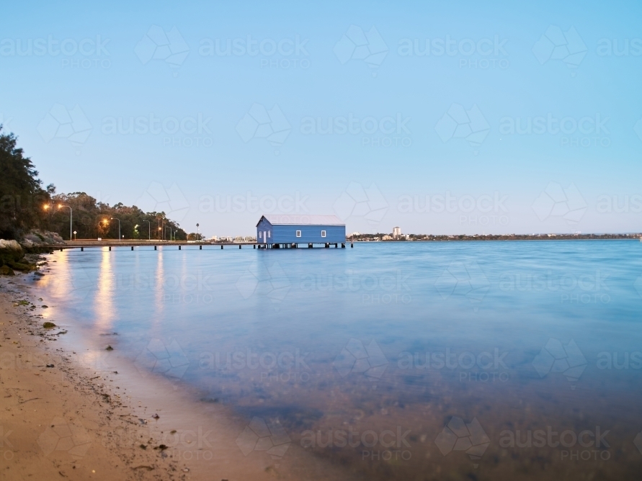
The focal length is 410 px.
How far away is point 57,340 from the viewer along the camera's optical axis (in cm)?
797

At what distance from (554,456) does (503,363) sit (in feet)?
12.0

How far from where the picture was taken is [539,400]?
18.7 feet

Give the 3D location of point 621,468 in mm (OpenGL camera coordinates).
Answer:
(2867, -2178, -3997)

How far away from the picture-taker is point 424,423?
15.9ft

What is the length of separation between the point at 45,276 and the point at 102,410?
22.8 m

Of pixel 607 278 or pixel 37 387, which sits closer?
pixel 37 387

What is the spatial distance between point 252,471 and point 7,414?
2.44 metres

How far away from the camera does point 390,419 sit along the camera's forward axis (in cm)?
487

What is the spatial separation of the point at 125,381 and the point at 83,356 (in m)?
1.80

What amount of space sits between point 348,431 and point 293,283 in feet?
63.0

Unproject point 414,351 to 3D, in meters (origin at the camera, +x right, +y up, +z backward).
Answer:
(1.92, -2.28, -8.51)

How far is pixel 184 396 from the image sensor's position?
5.50 m

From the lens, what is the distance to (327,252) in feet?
244

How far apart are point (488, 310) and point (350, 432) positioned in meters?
11.0

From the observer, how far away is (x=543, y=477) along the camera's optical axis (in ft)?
12.5

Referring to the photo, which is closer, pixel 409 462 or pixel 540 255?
pixel 409 462

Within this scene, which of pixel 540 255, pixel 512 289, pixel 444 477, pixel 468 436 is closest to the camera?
pixel 444 477

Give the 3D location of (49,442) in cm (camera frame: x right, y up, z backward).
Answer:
(-231, -172, -348)

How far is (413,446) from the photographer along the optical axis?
4215 mm

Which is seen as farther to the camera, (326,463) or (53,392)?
(53,392)

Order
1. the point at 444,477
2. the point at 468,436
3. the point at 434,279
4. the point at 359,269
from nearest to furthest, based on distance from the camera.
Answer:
the point at 444,477 < the point at 468,436 < the point at 434,279 < the point at 359,269

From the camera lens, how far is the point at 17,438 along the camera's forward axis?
3428 mm
